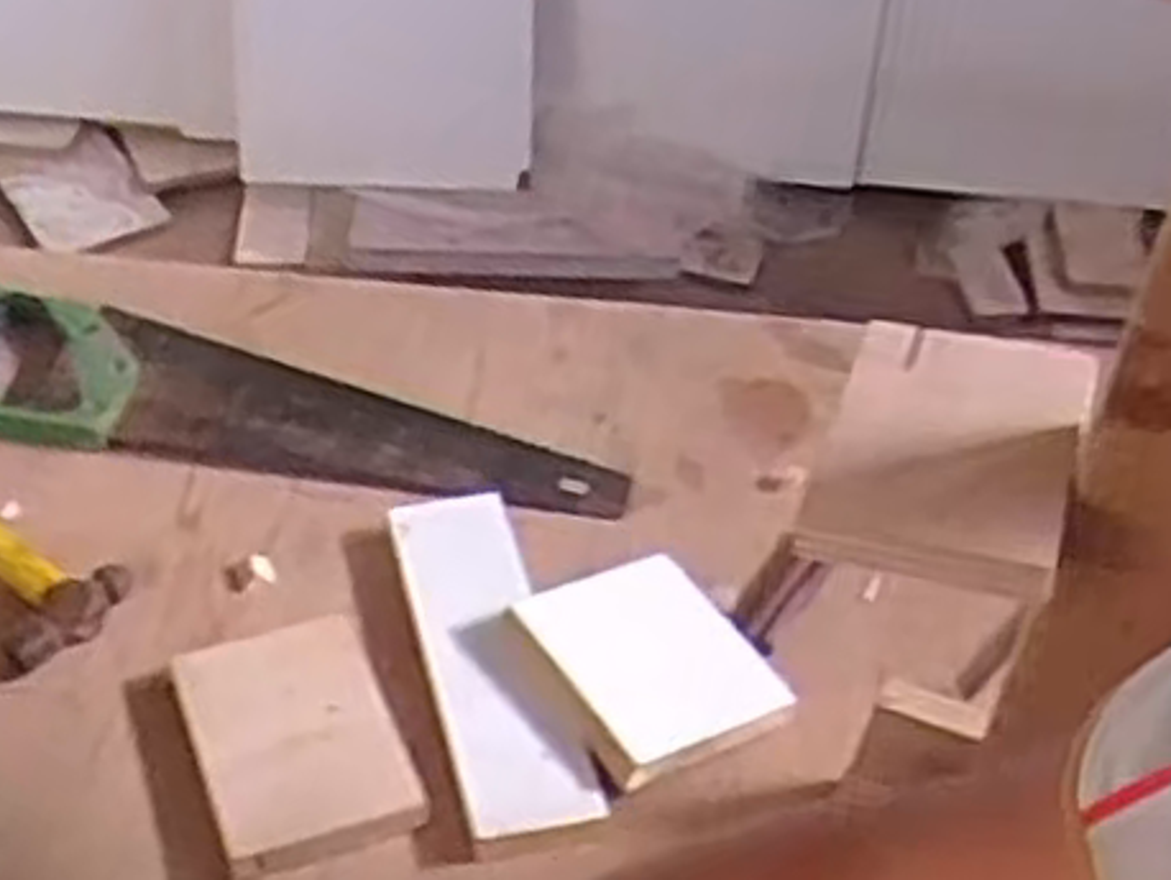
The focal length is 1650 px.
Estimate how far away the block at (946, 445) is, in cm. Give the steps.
Edges: (821, 443), (1070, 492)
True span ≈ 8.8 cm
Apparent span = √((1070 - 821)² + (492 - 443)²) = 254 px
Distance = focal length · true span / apparent span = 1650 · 8.8 / 254 = 57.2 cm
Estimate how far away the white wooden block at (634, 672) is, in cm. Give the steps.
Edges: (601, 571), (713, 755)
True span ≈ 10.5 cm
Apparent span = √((713 - 601)² + (755 - 571)²) = 215 px
Distance = focal length · true span / apparent span = 1650 · 10.5 / 215 = 80.6 cm
